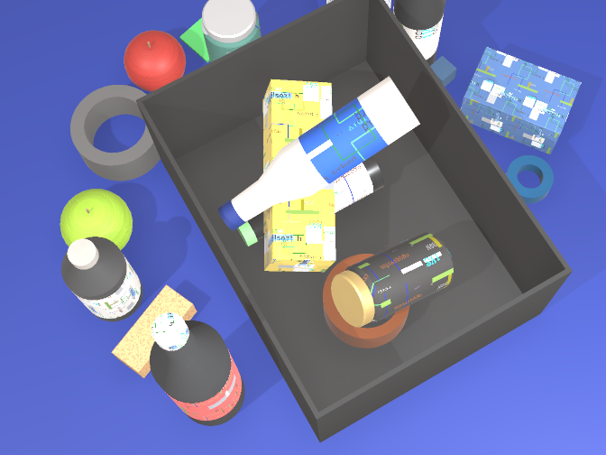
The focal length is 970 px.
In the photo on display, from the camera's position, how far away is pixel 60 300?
1.167m

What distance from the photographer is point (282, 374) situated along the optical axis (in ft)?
3.607

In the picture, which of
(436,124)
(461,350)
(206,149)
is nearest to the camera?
(461,350)

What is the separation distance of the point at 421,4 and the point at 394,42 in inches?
2.06

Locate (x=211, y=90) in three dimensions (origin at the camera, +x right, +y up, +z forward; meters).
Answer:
(-0.106, 0.158, 1.121)

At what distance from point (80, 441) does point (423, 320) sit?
41.8 centimetres

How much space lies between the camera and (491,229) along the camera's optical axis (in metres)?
1.136

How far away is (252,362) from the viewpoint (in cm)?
113.3

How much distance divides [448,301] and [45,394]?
0.483 m

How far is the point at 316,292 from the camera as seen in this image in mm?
1156

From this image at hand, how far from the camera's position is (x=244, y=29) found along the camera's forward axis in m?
1.134

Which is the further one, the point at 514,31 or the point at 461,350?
the point at 514,31

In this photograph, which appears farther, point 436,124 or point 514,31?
point 514,31

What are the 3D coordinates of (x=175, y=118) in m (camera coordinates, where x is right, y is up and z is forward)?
(-0.149, 0.127, 1.134)

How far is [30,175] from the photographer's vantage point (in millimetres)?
1225

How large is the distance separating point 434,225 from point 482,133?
0.142 metres

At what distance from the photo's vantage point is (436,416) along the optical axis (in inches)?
43.43
